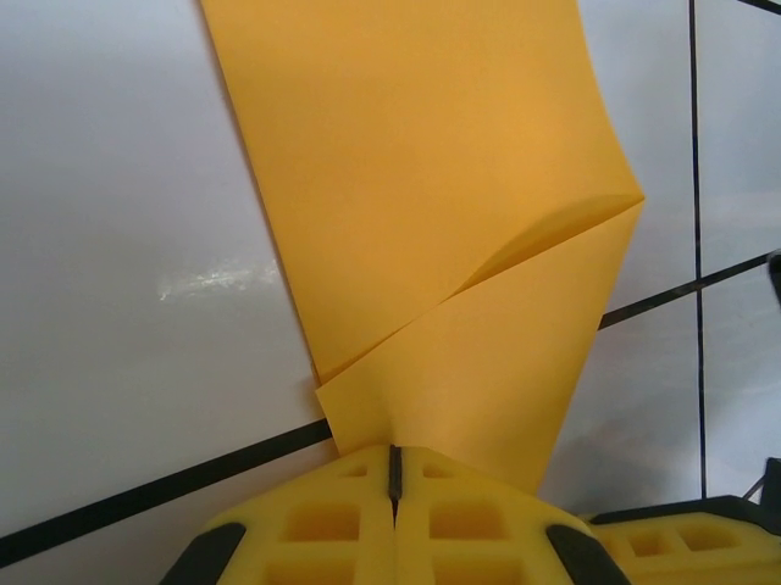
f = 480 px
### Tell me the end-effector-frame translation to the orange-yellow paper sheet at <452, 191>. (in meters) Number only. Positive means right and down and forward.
(0.012, -0.046, 0.033)

